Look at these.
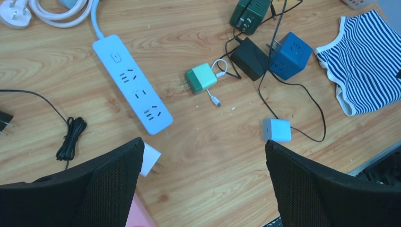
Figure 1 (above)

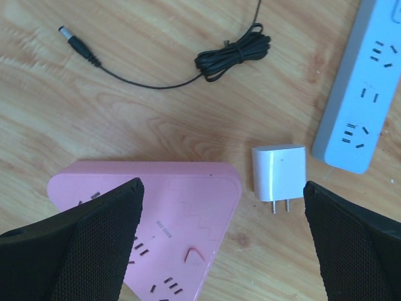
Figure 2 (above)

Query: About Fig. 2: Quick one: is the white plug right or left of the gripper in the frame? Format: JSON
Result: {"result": "right"}
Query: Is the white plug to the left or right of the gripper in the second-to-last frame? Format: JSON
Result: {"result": "left"}
